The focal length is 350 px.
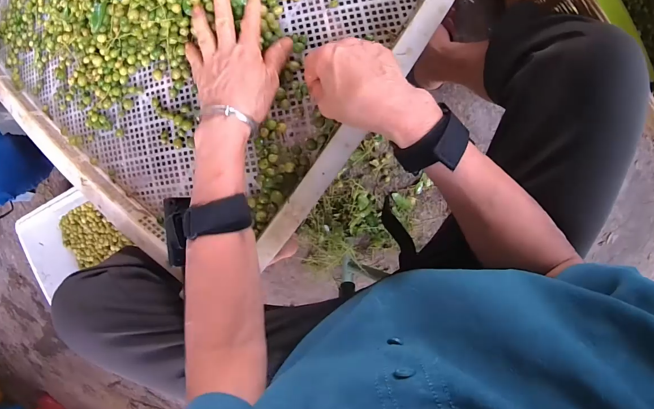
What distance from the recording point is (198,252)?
28.2 centimetres

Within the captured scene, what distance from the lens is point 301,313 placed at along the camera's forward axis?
1.292 feet

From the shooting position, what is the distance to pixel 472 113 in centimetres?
64.2

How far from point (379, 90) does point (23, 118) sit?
0.497 m

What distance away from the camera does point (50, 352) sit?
3.146 ft

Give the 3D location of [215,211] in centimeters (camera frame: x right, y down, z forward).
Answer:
(-9.3, 0.7, 28.4)

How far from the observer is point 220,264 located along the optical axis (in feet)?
0.924

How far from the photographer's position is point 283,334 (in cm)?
37.5

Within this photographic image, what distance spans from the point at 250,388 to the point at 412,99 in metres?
0.260

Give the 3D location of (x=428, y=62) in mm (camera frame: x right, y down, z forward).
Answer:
(180, -231, 541)

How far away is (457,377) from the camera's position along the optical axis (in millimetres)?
172

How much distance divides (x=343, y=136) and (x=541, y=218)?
203 millimetres

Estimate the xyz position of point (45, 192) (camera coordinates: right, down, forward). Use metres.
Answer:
(-0.831, -0.004, 0.793)

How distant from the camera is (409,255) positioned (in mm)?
390

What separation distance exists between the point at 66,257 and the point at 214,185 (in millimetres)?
786

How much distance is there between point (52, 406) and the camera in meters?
1.078

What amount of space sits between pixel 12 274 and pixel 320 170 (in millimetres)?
1353

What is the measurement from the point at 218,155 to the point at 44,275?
767 millimetres
